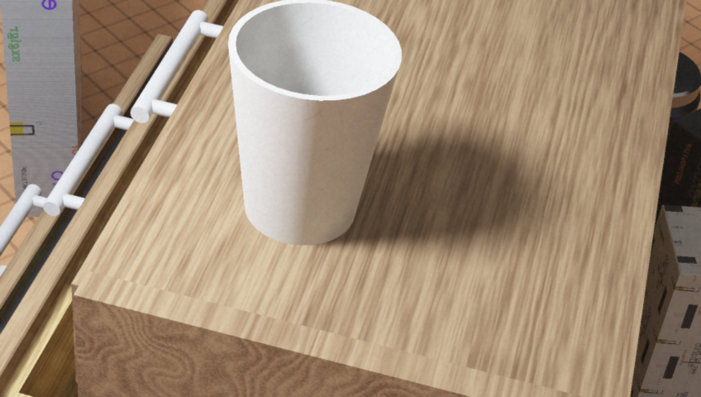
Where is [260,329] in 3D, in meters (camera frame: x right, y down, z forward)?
(-0.038, 0.056, 0.614)

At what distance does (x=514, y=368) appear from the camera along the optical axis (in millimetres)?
612

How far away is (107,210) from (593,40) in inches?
11.58

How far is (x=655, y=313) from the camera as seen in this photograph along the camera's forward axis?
3.275 feet

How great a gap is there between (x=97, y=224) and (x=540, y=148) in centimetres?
26.1

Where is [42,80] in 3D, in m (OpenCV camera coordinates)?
(-0.236, -0.090, 1.100)

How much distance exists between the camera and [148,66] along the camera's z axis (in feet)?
3.513

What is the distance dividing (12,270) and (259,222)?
11.70 inches

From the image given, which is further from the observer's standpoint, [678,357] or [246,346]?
[678,357]

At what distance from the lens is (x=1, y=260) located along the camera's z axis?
1149 millimetres

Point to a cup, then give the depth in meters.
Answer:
(303, 133), 0.603 meters

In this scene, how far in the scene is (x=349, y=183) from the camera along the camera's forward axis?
63.6cm

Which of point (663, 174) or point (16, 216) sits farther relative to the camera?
point (663, 174)

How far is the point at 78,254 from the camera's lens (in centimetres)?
79.8

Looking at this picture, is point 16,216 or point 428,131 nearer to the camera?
point 428,131

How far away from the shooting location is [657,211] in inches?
43.47

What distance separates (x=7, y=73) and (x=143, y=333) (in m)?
0.520

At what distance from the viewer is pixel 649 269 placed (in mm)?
1023
